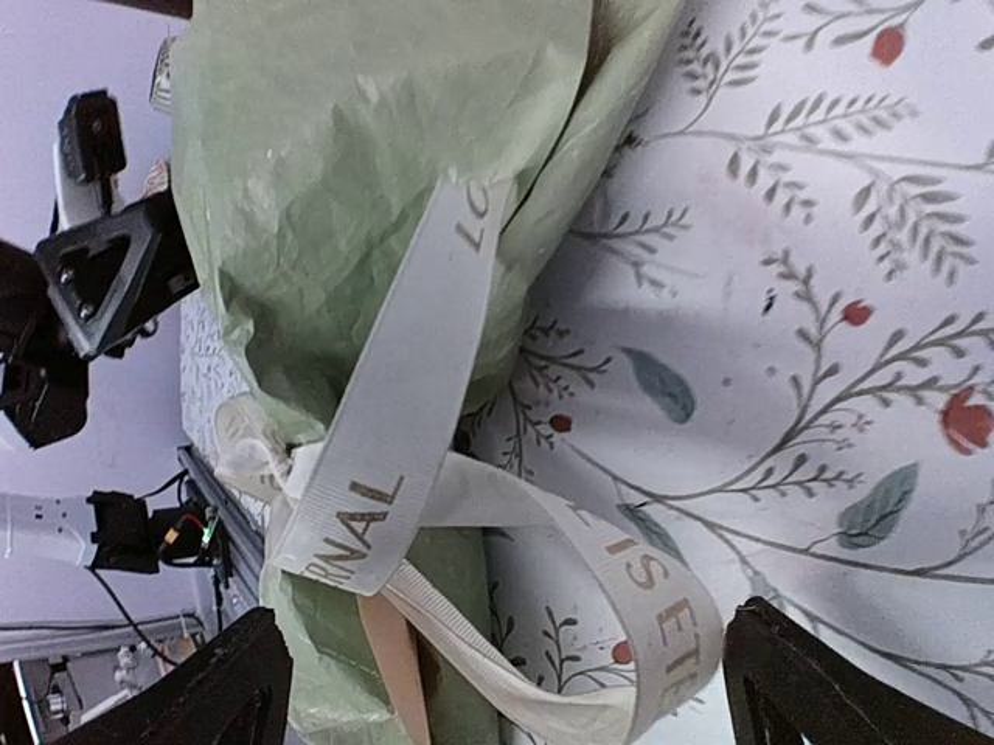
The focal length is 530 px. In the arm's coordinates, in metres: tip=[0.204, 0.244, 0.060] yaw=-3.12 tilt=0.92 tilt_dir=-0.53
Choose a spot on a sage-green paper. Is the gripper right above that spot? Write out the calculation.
Sage-green paper: pixel (322, 112)
Spot straight below the gripper: (654, 565)
Offset right in the image ≈ -0.035 m
Offset up in the image ≈ 0.111 m
Image right, in the arm's axes = (cos(yaw), sin(yaw)) = (cos(-3.12), sin(-3.12)) = (-1.000, -0.022)
Image up, in the arm's axes = (-sin(yaw), cos(yaw)) = (0.022, -1.000)
Move = offset right × image right + offset up × image up = -0.035 × (-1.000, -0.022) + 0.111 × (0.022, -1.000) = (0.037, -0.110) m
Goal = tip + move = (0.204, 0.244) + (0.037, -0.110) = (0.241, 0.134) m
Distance to move = √(0.037² + (-0.110)²) = 0.116 m
Lined up (within 0.02 m)? 0.116 ≥ 0.02, so no
